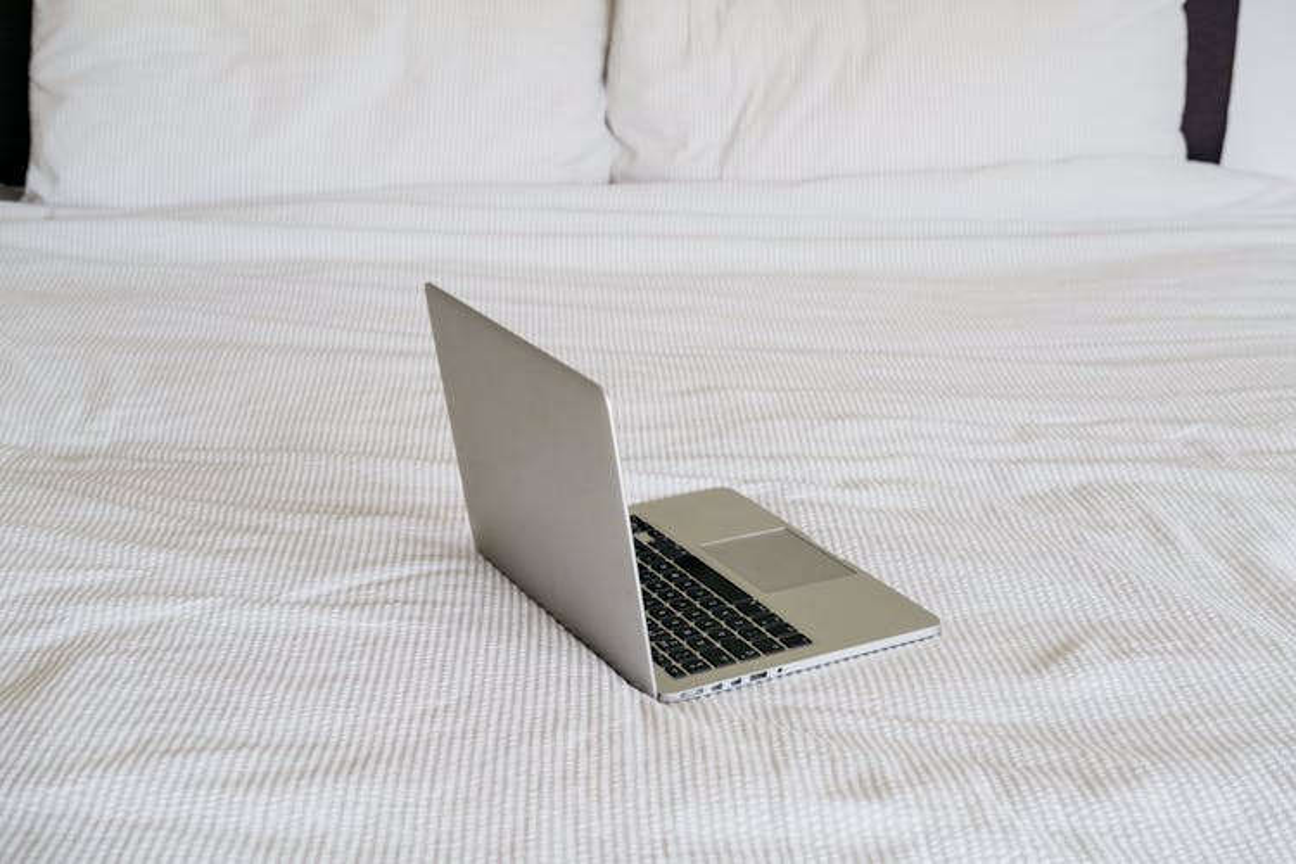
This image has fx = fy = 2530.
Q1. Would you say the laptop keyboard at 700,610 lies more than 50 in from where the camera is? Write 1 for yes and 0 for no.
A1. 1

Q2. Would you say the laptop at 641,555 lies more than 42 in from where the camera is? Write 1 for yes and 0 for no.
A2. 1

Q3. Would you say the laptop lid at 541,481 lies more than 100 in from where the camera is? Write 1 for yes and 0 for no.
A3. 0

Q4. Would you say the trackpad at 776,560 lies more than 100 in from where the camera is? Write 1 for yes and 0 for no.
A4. 0

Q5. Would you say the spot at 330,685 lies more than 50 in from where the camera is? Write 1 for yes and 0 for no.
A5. 1

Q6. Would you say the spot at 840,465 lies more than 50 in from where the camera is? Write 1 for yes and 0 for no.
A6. 1

